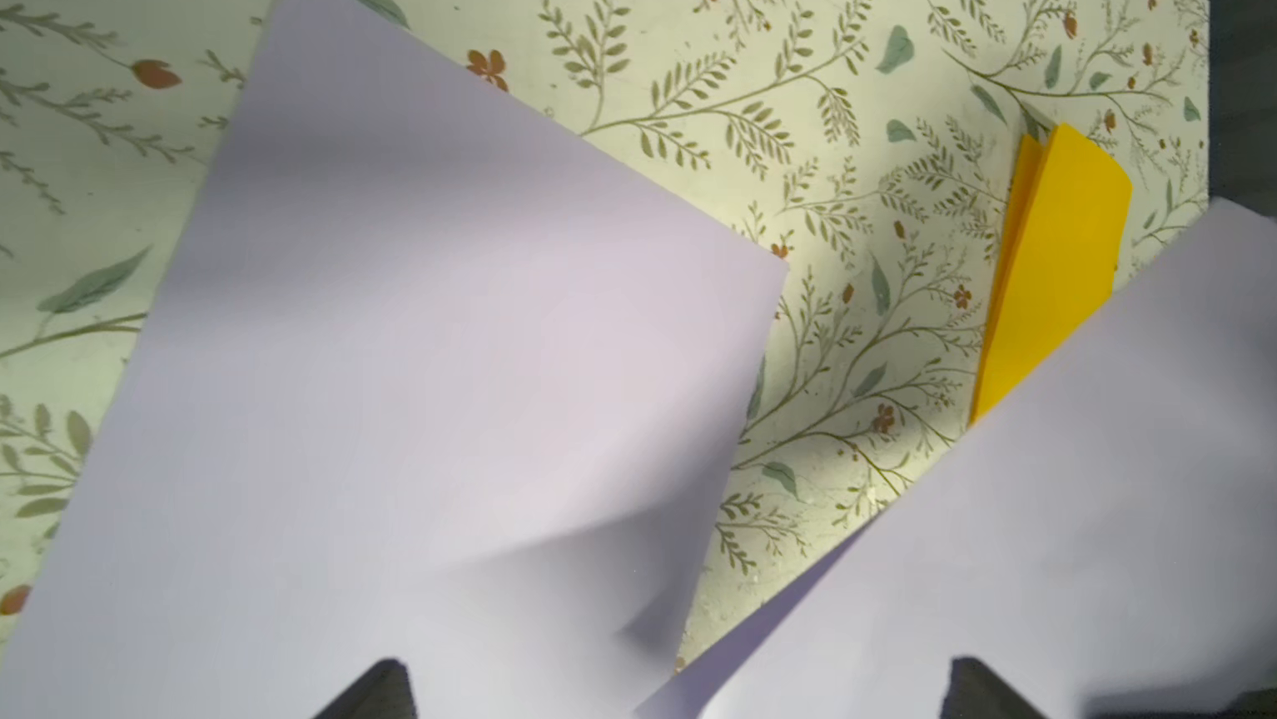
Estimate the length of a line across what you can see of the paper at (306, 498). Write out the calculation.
True size ~ 21.1 cm
Edge pixels: (107, 415), (674, 651)
Apparent size = sqrt((674 - 107)**2 + (651 - 415)**2) = 614 px
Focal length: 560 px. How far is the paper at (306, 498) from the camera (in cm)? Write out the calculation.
Depth = focal length * true size / apparent size = 560 * 21.1 / 614 = 19.2 cm
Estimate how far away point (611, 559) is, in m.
0.231
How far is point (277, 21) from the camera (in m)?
0.172
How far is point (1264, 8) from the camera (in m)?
0.476
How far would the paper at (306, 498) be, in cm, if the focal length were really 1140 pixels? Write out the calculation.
Depth = focal length * true size / apparent size = 1140 * 21.1 / 614 = 39.2 cm
